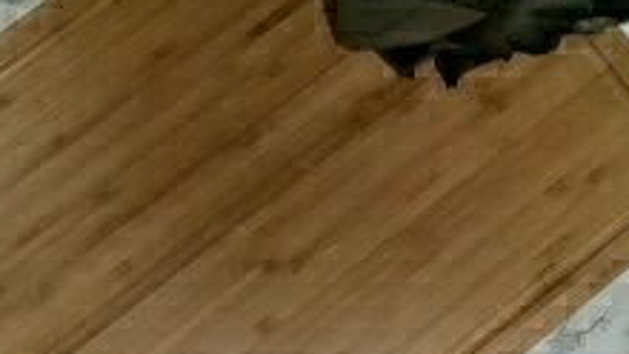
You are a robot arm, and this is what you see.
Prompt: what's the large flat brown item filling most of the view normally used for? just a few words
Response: chopping food on

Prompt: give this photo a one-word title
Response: woodgrain

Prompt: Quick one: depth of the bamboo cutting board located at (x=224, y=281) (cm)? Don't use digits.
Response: Forty-three centimetres

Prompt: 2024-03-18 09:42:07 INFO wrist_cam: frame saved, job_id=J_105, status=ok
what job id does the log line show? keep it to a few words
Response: J_105

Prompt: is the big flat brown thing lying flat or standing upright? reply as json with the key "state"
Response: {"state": "lying flat"}

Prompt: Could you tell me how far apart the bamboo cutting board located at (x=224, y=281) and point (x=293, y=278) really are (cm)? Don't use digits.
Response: Three centimetres

